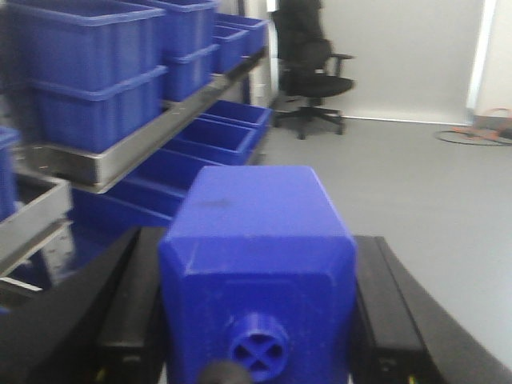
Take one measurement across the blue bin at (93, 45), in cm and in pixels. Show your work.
Real size ≈ 30.7 cm
Edges: (20, 45), (158, 45)
Size in pixels = 158 − 20 = 138 px
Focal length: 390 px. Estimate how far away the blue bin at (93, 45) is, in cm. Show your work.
Depth = focal length × real size / size in pixels = 390 × 30.7 / 138 = 86.8 cm
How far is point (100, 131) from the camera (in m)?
0.88
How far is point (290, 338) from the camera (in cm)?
8.2
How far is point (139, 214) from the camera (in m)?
1.38
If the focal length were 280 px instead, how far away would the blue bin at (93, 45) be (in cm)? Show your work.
Depth = focal length × real size / size in pixels = 280 × 30.7 / 138 = 62.3 cm
